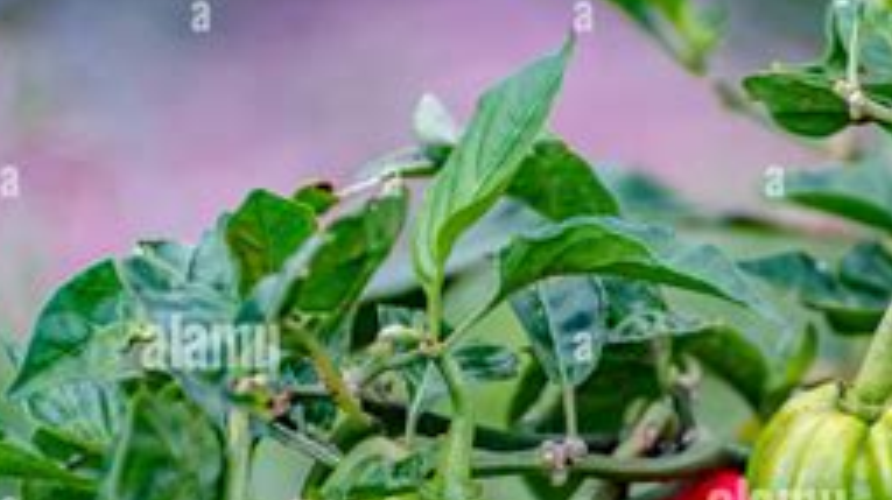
Operator: Estimate the camera's range to the light green leaf seen at (484, 162). In metres, please.
Robot: Approximately 0.696 m
Operator: Estimate the camera's range to the spot at pixel (211, 351). In metres, please.
Robot: Approximately 0.660 m
Operator: Estimate the camera's range to the spot at pixel (641, 396). In metres, please.
Robot: Approximately 0.772 m
Operator: Estimate the camera's range to the spot at pixel (355, 498). In metres, please.
Robot: Approximately 0.697 m
Operator: Estimate the camera's range to the spot at pixel (841, 78). In metres, please.
Robot: Approximately 0.716 m
Operator: Based on this photo, what's the distance between the light green leaf seen at (484, 162) and the spot at pixel (641, 396) (metres)?
Robot: Approximately 0.086 m
